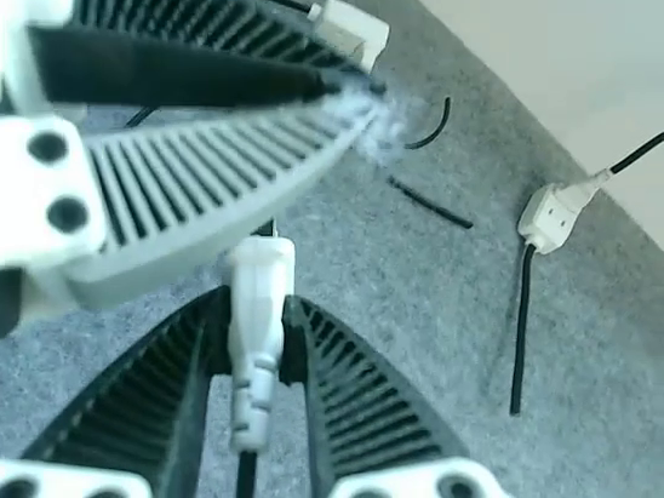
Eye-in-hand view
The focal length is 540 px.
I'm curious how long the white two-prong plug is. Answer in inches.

1.7 inches

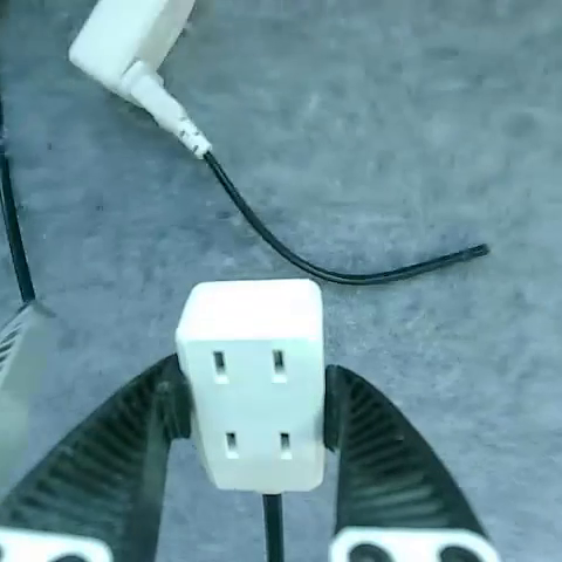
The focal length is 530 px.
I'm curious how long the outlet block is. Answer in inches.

2.1 inches

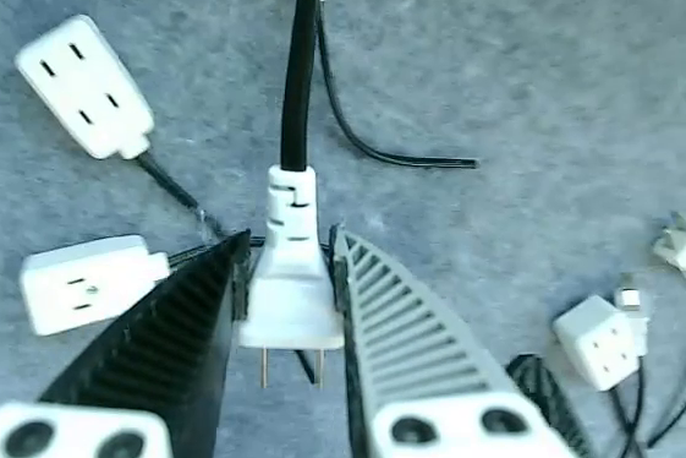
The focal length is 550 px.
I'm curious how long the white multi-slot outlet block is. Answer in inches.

2.1 inches

